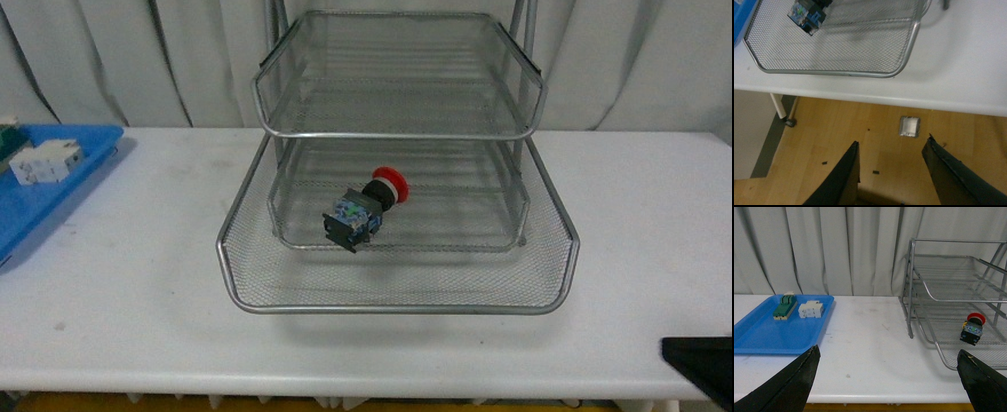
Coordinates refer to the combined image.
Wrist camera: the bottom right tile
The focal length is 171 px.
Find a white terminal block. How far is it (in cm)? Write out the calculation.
Pixel: (811, 309)
Edges: (798, 309), (823, 309)
Size in pixels = 823 - 798 = 25 px
Real size: about 8.5 cm
Depth = focal length * real size / size in pixels = 171 * 8.5 / 25 = 58.1 cm
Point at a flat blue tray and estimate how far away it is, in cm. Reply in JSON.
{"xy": [759, 335], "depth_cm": 52.5}
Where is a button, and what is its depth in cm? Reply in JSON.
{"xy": [973, 328], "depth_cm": 36.3}
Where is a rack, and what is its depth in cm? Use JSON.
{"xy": [910, 293], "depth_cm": 53.8}
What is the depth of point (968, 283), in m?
0.659
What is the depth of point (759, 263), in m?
0.678
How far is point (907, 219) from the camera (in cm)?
57.9
